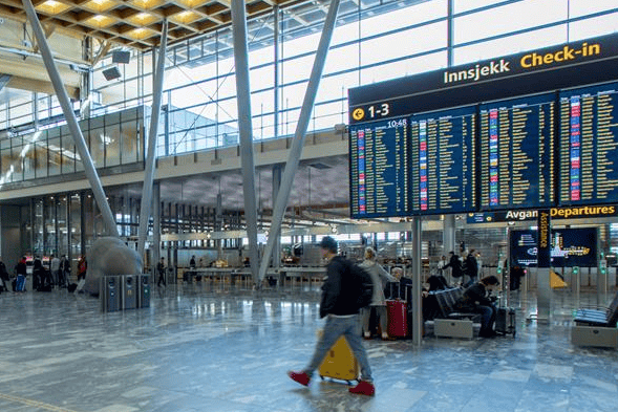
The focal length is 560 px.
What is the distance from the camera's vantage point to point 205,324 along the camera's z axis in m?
12.4

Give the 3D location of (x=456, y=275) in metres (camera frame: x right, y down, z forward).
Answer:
(4.38, 2.05, 17.43)

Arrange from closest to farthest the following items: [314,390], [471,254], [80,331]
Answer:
[314,390]
[80,331]
[471,254]

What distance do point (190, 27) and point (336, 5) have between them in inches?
432

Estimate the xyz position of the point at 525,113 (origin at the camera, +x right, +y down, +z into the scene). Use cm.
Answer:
(328, -143, 883)

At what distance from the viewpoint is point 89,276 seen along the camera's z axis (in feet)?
67.8

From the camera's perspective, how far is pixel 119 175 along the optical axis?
30059mm

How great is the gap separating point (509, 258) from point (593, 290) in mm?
8440

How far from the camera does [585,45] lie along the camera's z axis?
8379 mm

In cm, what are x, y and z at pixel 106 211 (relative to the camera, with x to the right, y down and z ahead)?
(-912, 23, 2453)

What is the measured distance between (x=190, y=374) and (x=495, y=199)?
5291mm

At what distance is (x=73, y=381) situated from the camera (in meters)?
6.88

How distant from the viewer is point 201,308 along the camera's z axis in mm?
15924

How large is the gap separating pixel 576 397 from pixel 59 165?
3247cm

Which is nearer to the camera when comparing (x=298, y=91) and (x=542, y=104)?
(x=542, y=104)

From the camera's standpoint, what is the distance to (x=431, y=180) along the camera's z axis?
31.4 feet

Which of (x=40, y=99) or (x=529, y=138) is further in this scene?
(x=40, y=99)

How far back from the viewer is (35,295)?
23.0 metres

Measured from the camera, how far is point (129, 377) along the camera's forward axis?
23.1 ft

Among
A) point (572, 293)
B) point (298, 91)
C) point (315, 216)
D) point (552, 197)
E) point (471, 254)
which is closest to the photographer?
point (552, 197)

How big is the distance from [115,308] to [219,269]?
11246mm

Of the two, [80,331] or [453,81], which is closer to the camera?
[453,81]

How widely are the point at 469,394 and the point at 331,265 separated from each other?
1987mm
